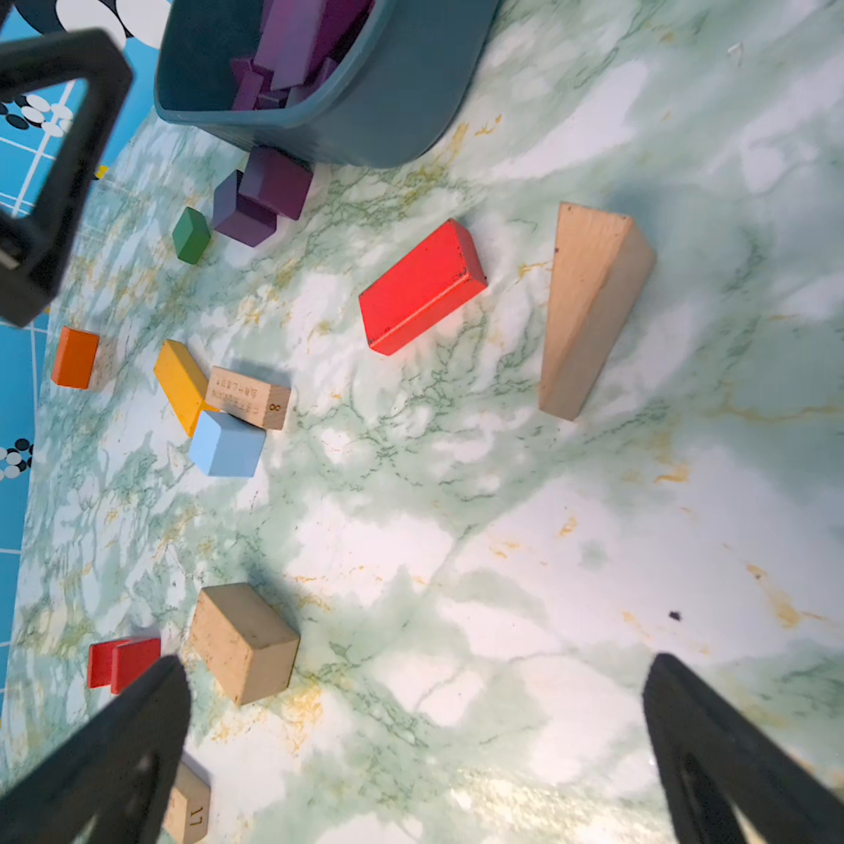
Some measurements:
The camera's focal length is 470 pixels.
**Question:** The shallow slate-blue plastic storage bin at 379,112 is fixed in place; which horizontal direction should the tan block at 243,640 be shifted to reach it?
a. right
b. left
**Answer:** a

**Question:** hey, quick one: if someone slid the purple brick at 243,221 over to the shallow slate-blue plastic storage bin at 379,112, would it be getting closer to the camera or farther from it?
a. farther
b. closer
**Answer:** b

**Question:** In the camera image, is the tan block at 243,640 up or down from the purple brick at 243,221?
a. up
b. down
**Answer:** b

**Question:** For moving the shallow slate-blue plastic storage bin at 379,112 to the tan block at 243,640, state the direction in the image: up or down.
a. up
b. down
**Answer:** b

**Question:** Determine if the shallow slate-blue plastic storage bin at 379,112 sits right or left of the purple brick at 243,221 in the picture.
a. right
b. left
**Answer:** a

